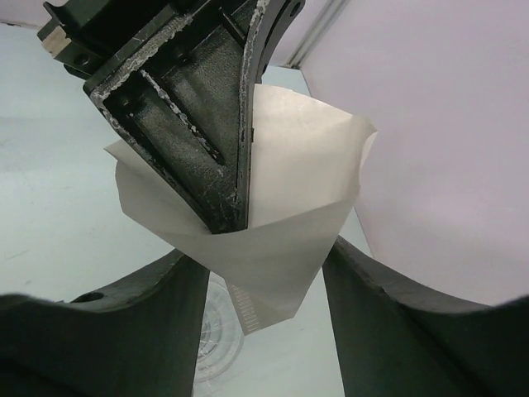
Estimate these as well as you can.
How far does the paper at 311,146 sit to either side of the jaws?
Maybe 2 centimeters to the right.

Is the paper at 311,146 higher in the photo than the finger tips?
Yes.

